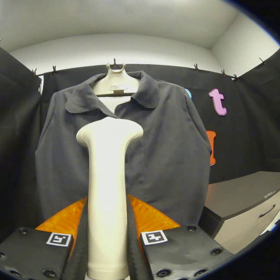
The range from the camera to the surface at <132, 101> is 34.4 cm.
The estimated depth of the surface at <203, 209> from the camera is 33.3 cm.
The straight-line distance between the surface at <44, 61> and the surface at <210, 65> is 270.4 cm.
